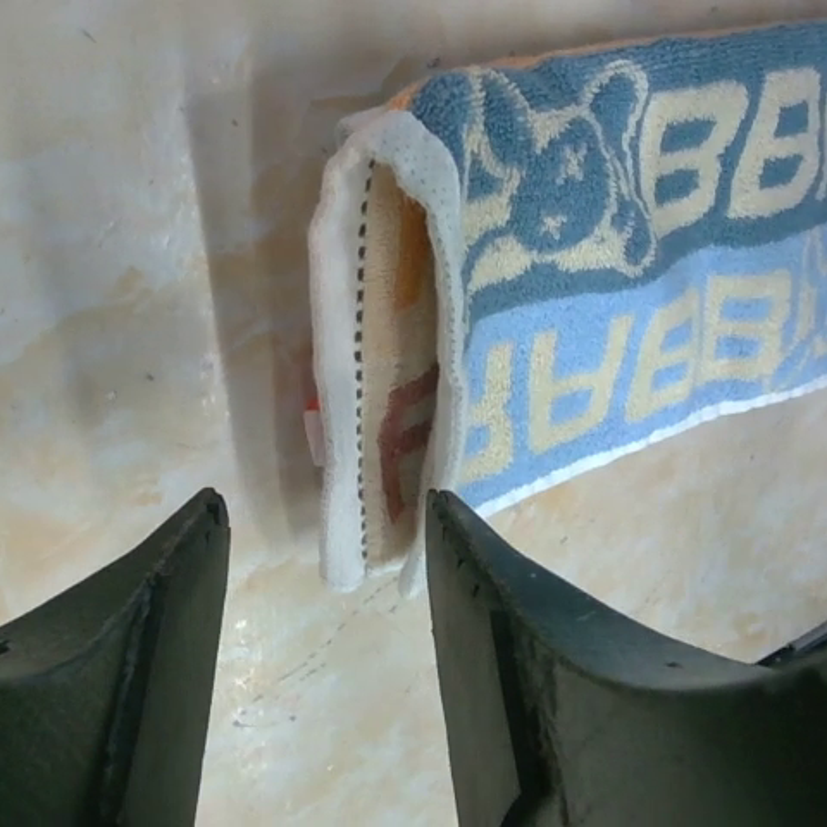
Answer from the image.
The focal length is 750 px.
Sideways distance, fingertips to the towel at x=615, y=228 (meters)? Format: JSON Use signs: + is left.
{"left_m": -0.075}

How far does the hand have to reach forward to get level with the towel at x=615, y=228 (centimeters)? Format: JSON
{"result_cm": 8.0}

